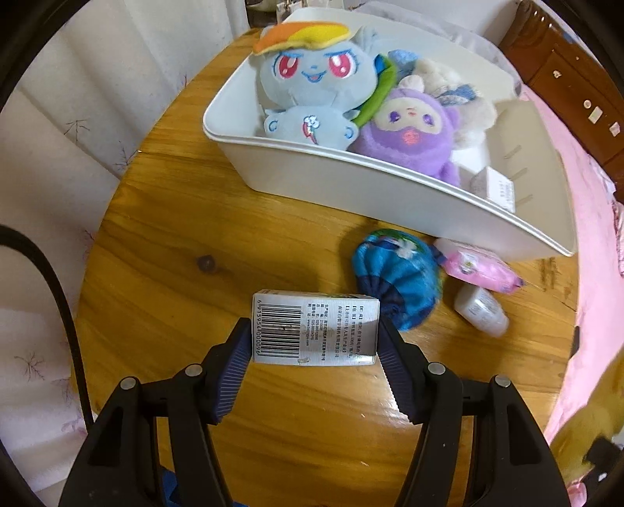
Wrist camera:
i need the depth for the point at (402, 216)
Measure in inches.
About 7.3 in.
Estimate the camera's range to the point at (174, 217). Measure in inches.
About 8.2 in.
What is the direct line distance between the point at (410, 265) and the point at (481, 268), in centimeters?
About 7.1 cm.
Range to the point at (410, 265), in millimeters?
About 162 mm.
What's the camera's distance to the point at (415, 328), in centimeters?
About 19.0 cm.
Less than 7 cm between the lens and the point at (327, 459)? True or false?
False.
